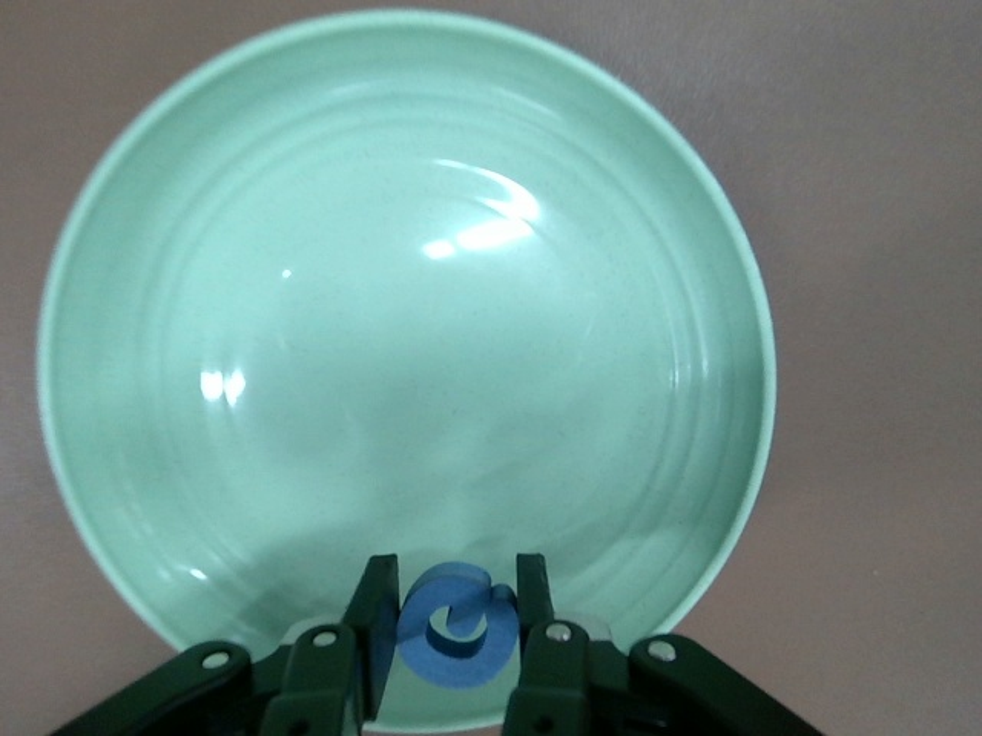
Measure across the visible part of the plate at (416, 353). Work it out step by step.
Real size ≈ 19.2 cm
Opposite edges: (38, 340), (770, 325)
Apparent size = √((770 − 38)² + (340 − 325)²) = 732 px
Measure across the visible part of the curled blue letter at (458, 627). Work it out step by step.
Real size ≈ 3.1 cm
Opposite edges: (439, 686), (479, 567)
Apparent size = √((479 − 439)² + (686 − 567)²) = 126 px
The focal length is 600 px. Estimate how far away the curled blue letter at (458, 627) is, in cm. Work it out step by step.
Depth = focal length × real size ÷ apparent size = 600 × 3.1 ÷ 126 = 14.8 cm
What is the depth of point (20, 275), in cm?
17.8
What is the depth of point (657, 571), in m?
0.18
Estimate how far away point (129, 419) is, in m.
0.17
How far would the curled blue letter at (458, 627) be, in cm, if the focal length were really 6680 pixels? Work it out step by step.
Depth = focal length × real size ÷ apparent size = 6680 × 3.1 ÷ 126 = 164.3 cm
